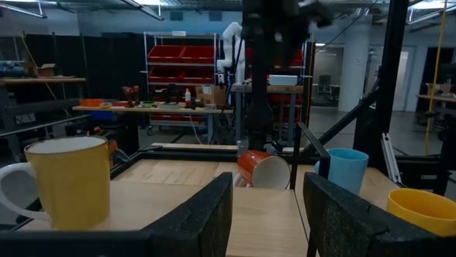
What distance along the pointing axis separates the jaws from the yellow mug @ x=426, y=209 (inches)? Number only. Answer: 8.5
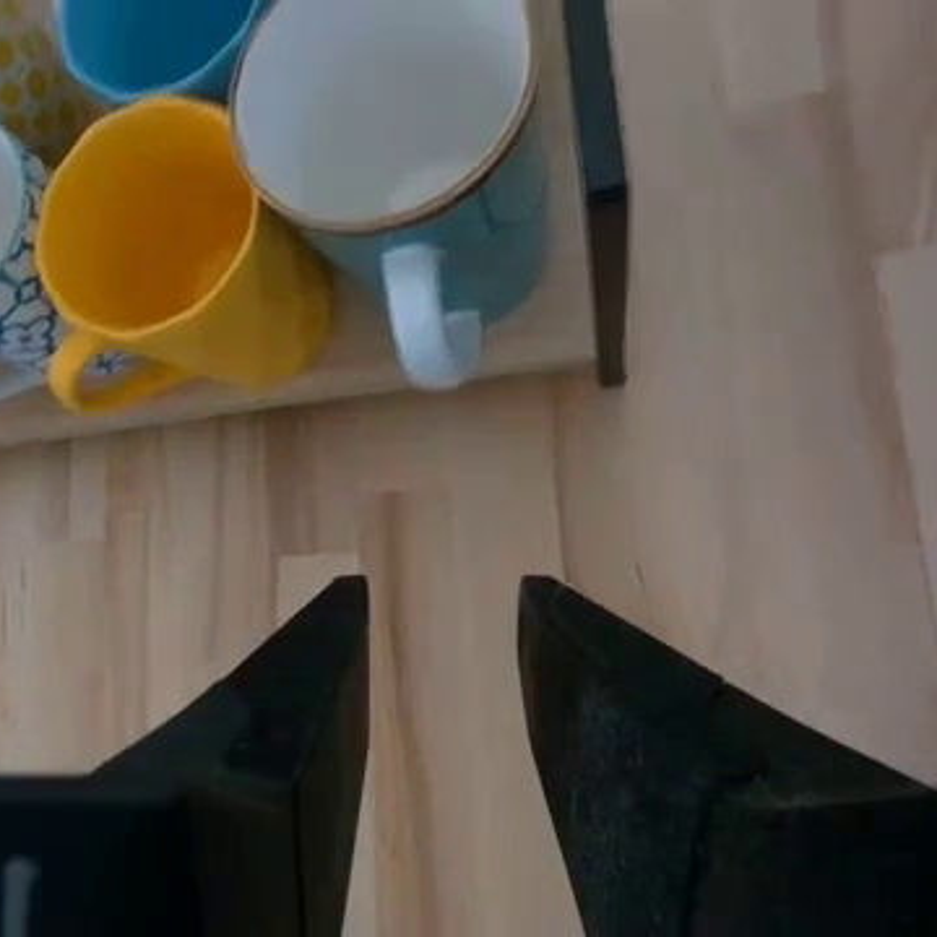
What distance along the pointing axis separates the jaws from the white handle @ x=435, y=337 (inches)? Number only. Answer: 6.1
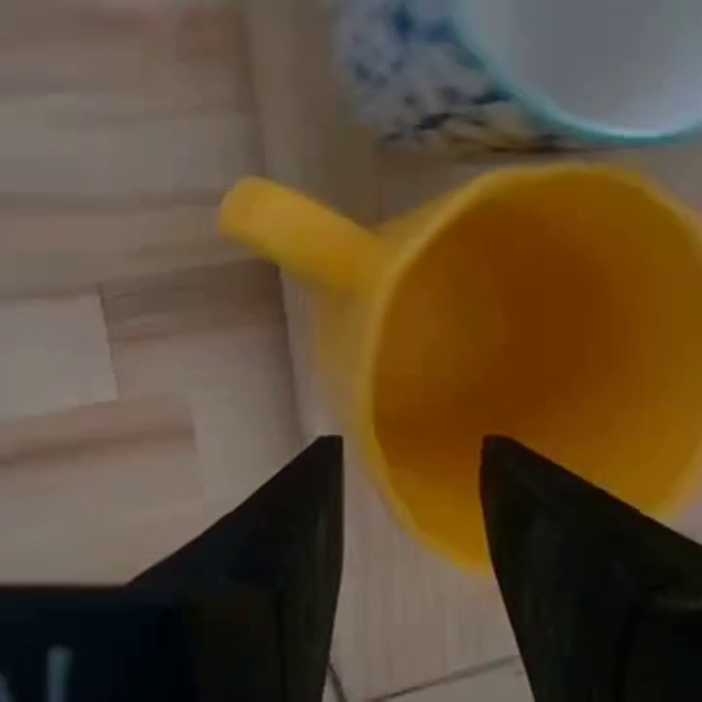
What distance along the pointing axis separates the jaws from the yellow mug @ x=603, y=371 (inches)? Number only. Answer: 2.1
